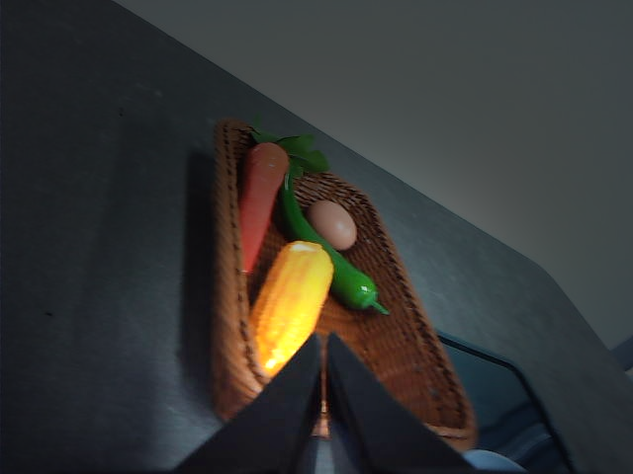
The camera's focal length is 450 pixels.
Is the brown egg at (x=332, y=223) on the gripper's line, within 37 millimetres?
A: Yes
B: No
B

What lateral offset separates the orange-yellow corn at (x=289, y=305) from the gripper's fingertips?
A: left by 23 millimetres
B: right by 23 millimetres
A

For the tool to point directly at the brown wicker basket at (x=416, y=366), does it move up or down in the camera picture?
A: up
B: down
B

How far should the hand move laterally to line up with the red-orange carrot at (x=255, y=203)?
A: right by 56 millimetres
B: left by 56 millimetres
B

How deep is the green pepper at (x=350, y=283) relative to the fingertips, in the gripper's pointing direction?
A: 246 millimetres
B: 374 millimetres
A

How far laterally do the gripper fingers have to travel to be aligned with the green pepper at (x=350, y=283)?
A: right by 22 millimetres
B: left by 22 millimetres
A

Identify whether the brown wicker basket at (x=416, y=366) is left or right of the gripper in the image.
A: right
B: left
A

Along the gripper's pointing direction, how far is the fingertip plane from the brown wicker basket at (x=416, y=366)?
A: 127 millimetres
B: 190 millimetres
B

